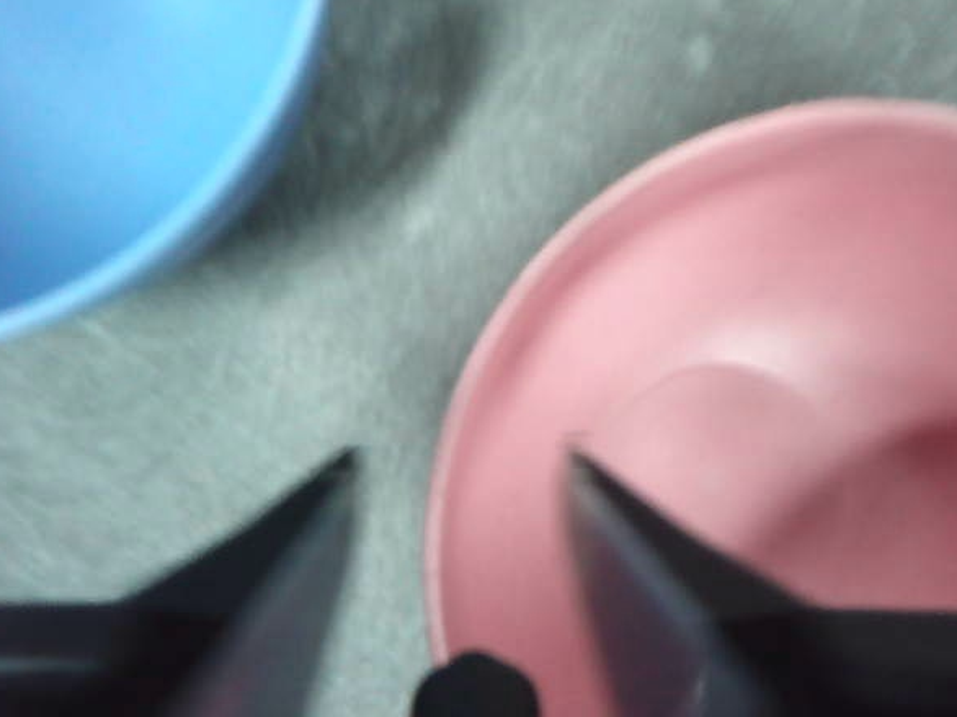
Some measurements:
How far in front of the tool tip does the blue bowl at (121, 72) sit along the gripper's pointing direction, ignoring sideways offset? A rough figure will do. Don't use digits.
Eight centimetres.
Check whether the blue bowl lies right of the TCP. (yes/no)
No.
